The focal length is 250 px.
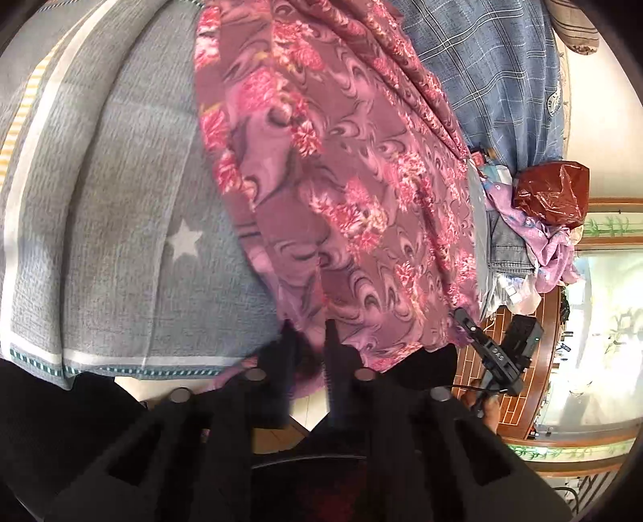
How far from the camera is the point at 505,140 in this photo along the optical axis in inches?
19.45

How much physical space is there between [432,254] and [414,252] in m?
0.062

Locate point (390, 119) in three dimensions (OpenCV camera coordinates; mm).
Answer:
(57, -105, 152)

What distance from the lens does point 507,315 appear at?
88.1cm

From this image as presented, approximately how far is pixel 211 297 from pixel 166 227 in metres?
0.035

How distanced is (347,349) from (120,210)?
10.0 cm

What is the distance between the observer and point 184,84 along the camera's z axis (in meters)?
0.072

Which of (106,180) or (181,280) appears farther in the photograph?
(181,280)

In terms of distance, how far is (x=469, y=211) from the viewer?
0.333 meters

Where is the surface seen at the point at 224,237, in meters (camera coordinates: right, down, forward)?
(-0.036, -0.011, 0.098)

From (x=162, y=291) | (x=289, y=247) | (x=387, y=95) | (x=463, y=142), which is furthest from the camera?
(x=463, y=142)

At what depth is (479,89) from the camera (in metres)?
0.357

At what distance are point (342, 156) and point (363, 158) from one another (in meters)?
0.020

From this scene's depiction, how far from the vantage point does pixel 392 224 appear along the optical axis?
16.2cm

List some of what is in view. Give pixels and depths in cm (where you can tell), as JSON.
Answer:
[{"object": "red plastic bag", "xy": [554, 192]}, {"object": "blue plaid sheet", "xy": [502, 76]}, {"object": "grey blanket", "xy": [112, 224], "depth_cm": 6.5}]

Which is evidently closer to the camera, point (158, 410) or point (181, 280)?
point (158, 410)

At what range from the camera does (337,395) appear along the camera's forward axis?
7.1 cm

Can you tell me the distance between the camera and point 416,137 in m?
0.201
